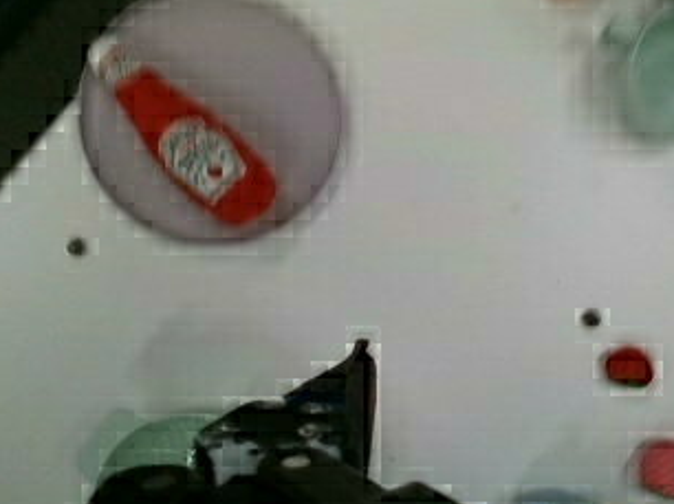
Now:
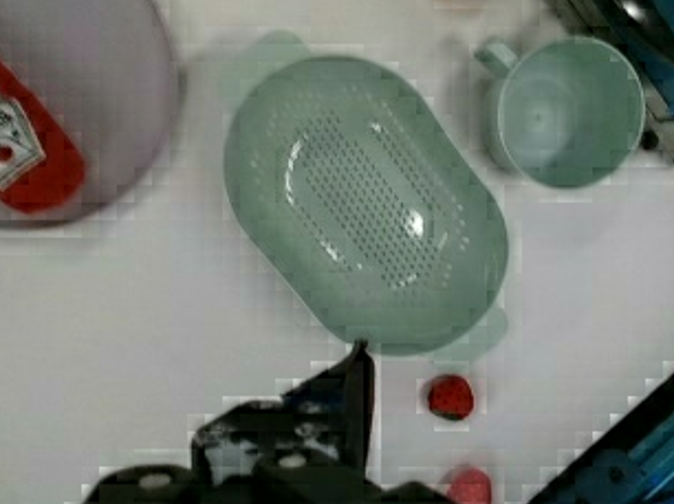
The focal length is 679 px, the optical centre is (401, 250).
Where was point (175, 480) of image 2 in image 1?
on the gripper
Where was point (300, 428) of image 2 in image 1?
on the gripper
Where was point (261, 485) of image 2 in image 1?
on the gripper
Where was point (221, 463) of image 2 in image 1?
on the gripper
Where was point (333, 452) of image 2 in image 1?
on the gripper
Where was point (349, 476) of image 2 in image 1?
on the gripper
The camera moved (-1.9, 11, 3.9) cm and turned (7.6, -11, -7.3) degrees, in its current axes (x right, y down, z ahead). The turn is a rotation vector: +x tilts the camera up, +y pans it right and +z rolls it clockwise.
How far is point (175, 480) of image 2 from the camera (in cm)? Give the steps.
Same point in image 1: it moves with the camera, so can't triangulate
Depth ~ 9.6 cm
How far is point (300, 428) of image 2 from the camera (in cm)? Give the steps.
Same point in image 1: it moves with the camera, so can't triangulate
Depth ~ 11.6 cm
